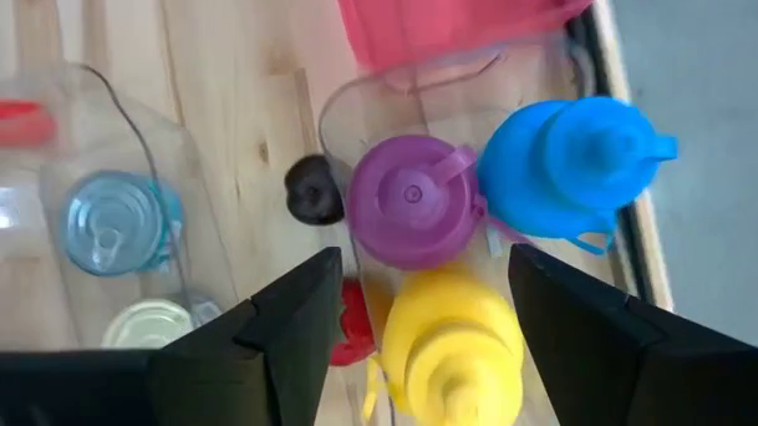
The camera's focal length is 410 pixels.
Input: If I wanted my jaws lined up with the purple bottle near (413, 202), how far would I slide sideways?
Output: left 0.004 m
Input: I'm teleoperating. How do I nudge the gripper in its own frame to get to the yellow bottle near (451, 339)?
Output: right 0.011 m, down 0.054 m, forward 0.036 m
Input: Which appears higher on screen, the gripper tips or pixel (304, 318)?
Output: the gripper tips
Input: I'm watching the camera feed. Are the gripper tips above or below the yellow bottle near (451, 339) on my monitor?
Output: above
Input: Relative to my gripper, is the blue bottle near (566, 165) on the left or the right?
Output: right
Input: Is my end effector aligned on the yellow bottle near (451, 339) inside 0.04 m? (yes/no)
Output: no
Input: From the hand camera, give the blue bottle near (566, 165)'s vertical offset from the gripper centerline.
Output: up 0.012 m
